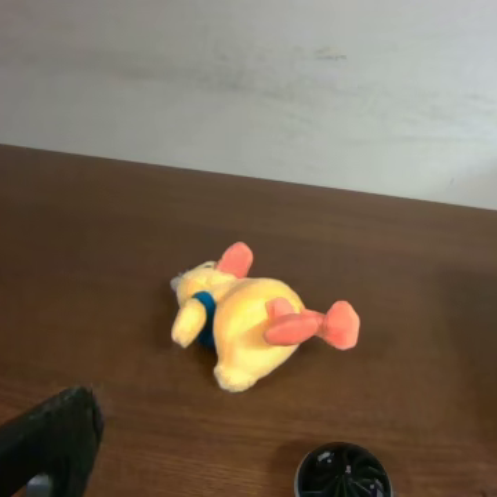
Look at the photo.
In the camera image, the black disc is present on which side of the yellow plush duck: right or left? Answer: right
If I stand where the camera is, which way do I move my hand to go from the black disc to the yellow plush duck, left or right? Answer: left
